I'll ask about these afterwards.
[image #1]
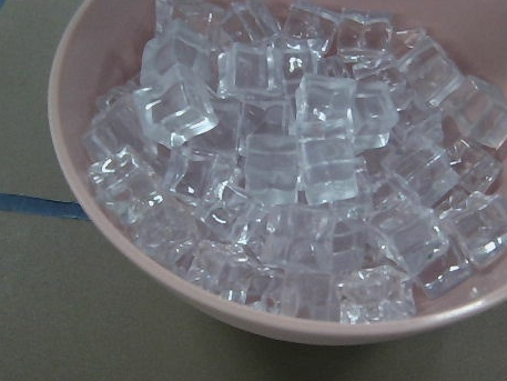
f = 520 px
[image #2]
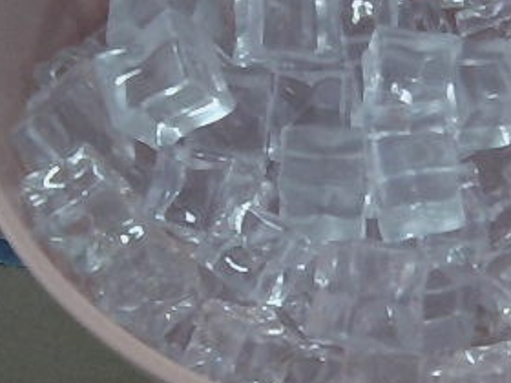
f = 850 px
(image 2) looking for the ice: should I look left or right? left
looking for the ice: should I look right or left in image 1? left
